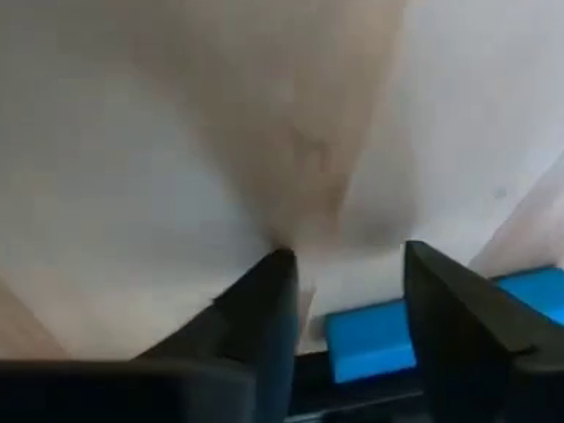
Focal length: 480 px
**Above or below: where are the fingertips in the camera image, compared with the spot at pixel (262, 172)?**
In the camera image, the fingertips are below the spot at pixel (262, 172).

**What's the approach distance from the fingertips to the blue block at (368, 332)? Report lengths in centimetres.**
1.7 centimetres from the fingertips.

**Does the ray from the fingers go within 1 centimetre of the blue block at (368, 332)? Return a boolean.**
False

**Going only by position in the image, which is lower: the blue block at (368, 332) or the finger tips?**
In the image, the blue block at (368, 332) appears lower than the finger tips.

